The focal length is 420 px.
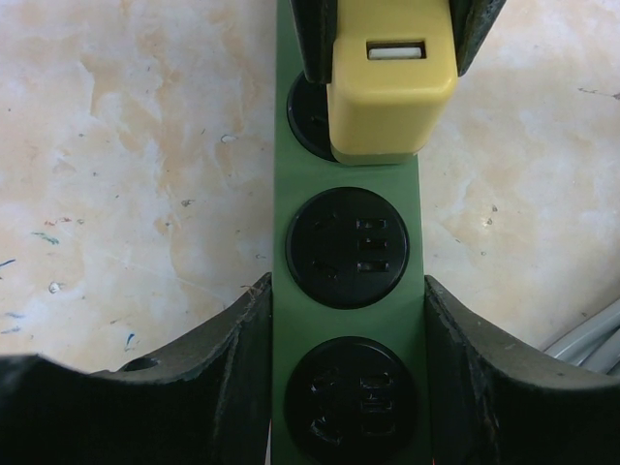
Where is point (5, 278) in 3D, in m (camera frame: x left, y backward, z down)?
(0.113, -0.166, 0.017)

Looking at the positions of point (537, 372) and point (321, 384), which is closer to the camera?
point (537, 372)

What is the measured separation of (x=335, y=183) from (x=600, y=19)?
0.146m

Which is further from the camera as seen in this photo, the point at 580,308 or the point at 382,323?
the point at 580,308

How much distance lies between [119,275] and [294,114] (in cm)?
9.0

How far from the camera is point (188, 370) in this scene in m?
0.071

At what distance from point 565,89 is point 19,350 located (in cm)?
23.3

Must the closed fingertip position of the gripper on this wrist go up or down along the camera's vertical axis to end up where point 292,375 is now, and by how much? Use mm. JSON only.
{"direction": "down", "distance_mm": 21}

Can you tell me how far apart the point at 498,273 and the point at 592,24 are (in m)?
0.118

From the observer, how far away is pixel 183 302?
6.23 inches

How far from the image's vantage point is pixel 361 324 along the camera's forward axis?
0.121 meters

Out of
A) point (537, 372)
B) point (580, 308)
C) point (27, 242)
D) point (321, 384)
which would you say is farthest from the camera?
point (27, 242)

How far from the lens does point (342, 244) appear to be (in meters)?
0.123

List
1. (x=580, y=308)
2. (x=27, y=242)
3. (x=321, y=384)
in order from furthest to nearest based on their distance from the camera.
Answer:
(x=27, y=242) → (x=580, y=308) → (x=321, y=384)

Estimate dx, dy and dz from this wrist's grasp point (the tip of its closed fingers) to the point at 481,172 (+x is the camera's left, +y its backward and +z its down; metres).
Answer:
(-0.053, -0.010, -0.043)

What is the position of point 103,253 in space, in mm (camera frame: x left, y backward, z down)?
(77, -165, 8)

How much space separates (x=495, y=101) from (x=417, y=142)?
83 millimetres

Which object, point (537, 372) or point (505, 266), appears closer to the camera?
point (537, 372)

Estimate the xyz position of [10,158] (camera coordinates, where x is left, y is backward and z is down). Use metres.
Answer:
(0.118, -0.176, -0.029)

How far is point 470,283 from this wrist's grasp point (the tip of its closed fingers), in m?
0.045

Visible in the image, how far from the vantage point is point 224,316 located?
108 mm

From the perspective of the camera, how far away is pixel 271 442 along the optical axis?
0.388 feet

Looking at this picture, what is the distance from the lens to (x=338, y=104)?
89 mm

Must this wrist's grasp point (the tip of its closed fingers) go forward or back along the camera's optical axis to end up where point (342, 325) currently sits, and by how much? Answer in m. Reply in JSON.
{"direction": "back", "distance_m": 0.027}

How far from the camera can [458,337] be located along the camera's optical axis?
9.0 centimetres

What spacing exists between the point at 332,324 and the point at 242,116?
9.5cm

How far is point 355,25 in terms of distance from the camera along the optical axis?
0.084 meters
